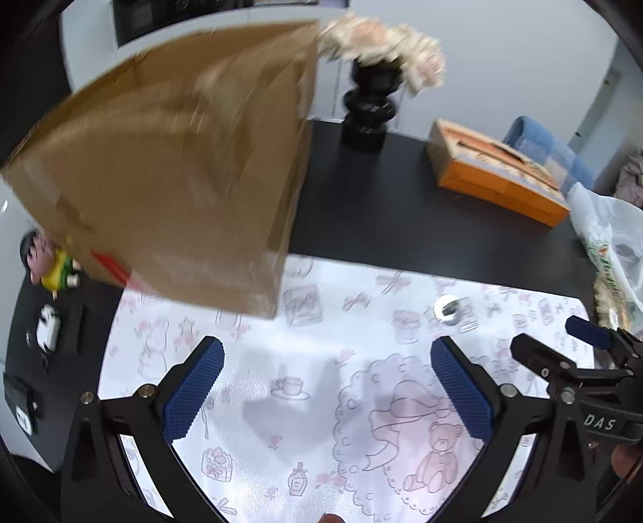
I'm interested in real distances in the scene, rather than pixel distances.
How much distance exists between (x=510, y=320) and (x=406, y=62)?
1.211 feet

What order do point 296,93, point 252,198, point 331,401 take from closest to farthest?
point 252,198 → point 296,93 → point 331,401

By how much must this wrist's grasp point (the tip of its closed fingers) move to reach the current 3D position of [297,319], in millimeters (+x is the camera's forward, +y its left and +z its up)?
(116, 30, -20)

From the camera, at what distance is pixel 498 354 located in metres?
0.242

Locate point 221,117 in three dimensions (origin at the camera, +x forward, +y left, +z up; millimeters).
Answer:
(66, 36, 50)

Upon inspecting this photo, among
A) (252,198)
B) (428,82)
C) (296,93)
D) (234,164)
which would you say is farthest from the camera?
(428,82)

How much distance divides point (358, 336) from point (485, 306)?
0.180 meters

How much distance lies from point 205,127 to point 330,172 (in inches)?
12.45

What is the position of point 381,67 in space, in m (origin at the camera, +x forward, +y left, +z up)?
(0.256, -0.074, 0.275)

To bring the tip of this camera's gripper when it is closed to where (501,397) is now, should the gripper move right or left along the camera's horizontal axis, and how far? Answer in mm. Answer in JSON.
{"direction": "right", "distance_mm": 59}

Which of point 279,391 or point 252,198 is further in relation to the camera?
point 279,391

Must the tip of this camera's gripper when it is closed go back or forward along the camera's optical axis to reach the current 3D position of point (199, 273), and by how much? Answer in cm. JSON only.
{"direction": "forward", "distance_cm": 3.2}

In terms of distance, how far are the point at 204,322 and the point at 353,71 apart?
15.53 inches

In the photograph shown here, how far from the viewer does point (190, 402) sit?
0.242 ft

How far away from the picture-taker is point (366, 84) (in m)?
0.295

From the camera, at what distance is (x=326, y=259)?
285 millimetres

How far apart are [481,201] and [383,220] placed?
0.219 m

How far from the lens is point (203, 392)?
86mm

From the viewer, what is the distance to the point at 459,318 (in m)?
0.262

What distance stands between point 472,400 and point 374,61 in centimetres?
34.8

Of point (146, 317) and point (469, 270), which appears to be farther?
point (469, 270)

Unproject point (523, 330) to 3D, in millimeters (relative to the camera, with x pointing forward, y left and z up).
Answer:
(259, -277, -92)

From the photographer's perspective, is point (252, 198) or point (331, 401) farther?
point (331, 401)

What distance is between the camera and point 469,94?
849 mm

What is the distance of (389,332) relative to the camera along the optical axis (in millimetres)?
248

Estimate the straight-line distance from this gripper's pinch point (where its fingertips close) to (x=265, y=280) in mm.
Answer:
69

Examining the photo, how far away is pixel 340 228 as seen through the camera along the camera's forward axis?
0.309 meters
